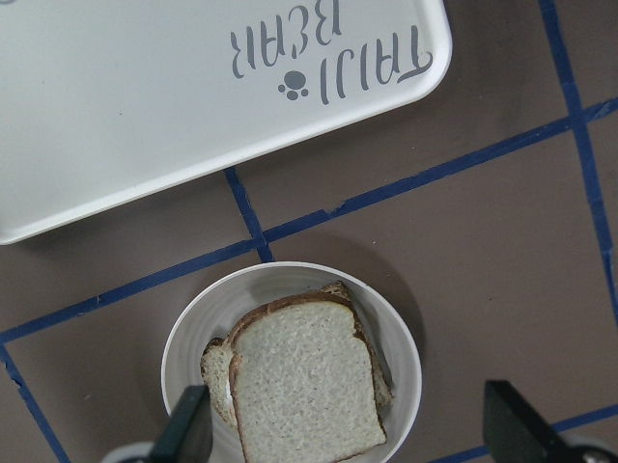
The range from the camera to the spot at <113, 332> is 36.6cm.
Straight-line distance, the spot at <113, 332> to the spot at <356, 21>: 30.2cm.
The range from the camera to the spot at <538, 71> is 31.0cm.
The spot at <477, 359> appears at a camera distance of 36.0cm.
